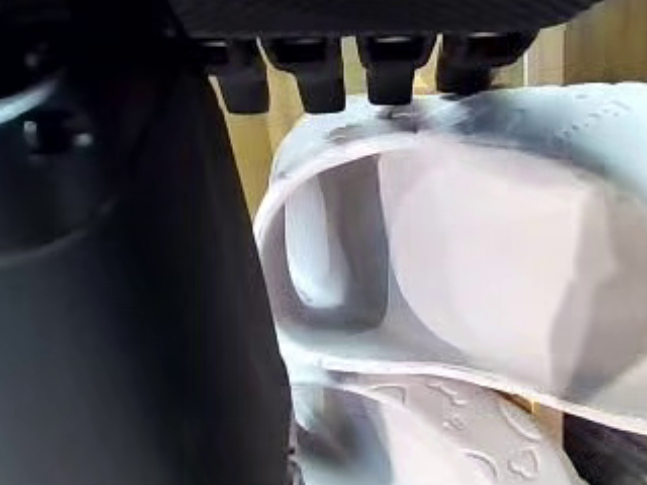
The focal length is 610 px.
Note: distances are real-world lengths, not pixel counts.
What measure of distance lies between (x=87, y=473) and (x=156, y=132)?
0.04 metres

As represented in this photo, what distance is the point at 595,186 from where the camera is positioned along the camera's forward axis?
119 millimetres

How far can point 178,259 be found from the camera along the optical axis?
2.55 inches

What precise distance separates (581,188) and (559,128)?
13 mm

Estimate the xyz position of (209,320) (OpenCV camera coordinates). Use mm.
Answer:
(-13, 9, 70)

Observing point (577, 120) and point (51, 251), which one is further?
point (577, 120)

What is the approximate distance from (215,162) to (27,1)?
0.091 feet

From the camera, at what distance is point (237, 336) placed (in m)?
0.07

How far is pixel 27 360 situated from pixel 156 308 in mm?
12

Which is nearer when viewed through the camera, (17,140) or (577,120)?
(17,140)

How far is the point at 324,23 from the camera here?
0.07 meters

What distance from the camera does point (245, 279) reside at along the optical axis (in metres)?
0.08

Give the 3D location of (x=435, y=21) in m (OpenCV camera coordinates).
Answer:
(0.013, -0.026, 0.070)

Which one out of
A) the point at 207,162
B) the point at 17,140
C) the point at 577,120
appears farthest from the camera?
the point at 577,120

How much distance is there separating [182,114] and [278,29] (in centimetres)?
1.5

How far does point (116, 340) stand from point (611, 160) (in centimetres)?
10.0

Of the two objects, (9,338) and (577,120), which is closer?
(9,338)

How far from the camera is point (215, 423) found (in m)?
0.07

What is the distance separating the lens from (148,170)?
0.199 ft

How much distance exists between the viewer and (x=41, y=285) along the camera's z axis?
0.06 meters

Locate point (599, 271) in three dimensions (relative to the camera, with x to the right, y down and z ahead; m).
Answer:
(0.059, 0.006, 0.130)

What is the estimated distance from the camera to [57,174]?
51 millimetres

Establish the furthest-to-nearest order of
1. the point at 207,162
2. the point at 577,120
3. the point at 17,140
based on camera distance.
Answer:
1. the point at 577,120
2. the point at 207,162
3. the point at 17,140
